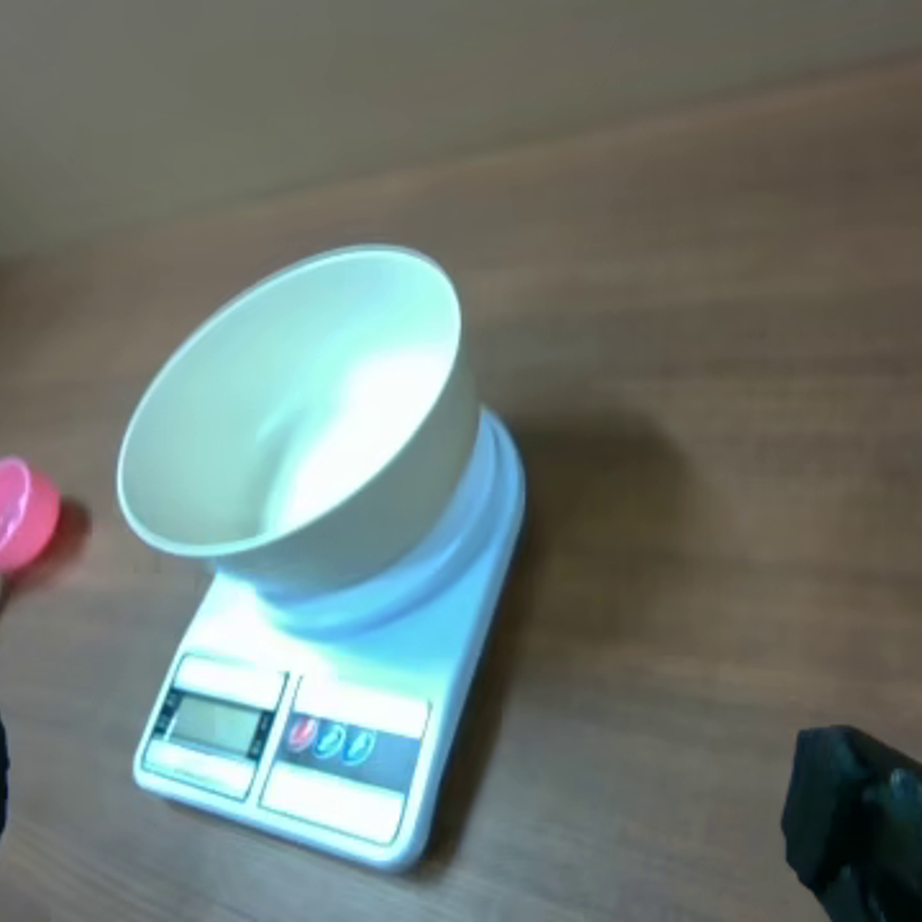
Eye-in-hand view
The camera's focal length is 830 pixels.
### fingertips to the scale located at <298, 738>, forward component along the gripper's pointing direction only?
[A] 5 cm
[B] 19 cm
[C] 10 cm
B

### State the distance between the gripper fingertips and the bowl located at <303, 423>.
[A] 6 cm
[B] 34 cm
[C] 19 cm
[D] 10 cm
B

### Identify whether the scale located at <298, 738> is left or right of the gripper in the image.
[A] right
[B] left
B

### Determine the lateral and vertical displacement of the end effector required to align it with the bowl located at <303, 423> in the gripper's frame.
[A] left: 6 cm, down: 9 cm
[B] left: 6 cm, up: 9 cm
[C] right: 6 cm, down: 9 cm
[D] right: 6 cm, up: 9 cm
A

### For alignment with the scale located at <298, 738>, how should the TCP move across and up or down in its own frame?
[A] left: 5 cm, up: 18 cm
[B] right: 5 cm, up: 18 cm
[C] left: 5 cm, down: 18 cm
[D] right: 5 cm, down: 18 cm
C

